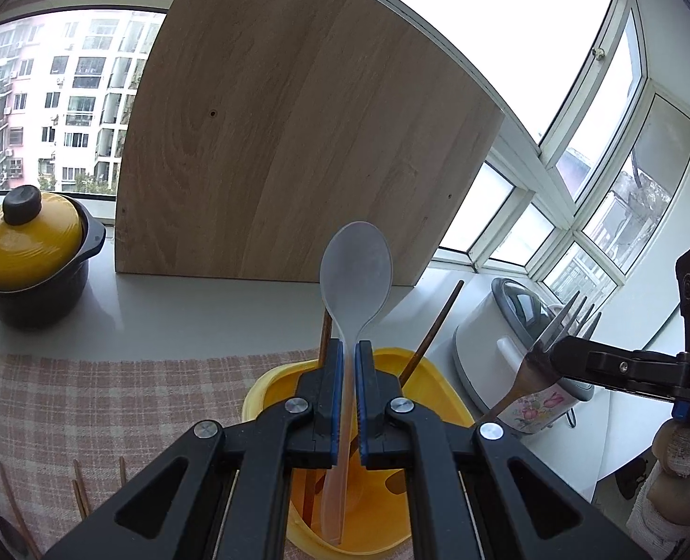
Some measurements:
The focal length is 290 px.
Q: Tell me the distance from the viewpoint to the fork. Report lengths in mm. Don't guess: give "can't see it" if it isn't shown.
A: 115mm
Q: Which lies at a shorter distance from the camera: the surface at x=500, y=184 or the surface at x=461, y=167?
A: the surface at x=461, y=167
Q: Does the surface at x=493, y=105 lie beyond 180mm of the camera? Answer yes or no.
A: yes
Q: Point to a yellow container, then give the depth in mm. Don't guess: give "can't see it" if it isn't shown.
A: x=432, y=382, 200mm
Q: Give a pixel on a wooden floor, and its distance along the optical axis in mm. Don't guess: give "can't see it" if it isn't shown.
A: can't see it
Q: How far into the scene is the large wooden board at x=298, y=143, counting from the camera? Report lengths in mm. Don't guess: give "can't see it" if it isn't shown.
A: 308mm
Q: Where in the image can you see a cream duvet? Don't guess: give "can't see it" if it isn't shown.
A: can't see it
